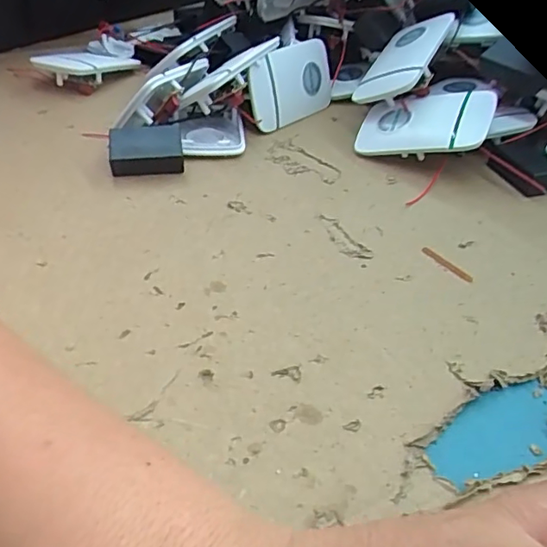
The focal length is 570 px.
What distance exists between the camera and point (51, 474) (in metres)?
0.131

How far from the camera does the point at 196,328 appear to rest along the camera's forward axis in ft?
0.910

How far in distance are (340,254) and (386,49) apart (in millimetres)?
202

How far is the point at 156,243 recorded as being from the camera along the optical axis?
1.076 ft

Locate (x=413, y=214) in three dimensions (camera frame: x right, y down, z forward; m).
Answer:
(0.089, -0.038, 0.362)

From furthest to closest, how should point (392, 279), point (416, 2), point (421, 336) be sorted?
point (416, 2), point (392, 279), point (421, 336)

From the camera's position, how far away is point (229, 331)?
0.908 ft

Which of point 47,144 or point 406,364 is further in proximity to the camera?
point 47,144

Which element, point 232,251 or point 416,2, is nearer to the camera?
point 232,251

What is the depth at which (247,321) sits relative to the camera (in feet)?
0.933

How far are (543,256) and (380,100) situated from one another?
0.562 feet

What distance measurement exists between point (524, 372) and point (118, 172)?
11.00 inches

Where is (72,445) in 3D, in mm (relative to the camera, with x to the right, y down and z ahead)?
(-48, 42, 138)

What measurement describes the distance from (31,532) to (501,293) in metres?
0.258

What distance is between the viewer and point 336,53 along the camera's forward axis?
18.81 inches

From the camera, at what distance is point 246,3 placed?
0.517 metres

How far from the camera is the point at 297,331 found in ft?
0.912

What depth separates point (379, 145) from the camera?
1.350 feet

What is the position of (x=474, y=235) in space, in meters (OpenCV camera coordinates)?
(0.122, -0.023, 0.347)

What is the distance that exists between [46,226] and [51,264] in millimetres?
38

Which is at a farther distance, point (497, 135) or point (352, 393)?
point (497, 135)

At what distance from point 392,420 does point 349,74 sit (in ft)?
1.214

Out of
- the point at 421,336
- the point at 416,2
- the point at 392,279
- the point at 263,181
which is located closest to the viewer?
the point at 421,336
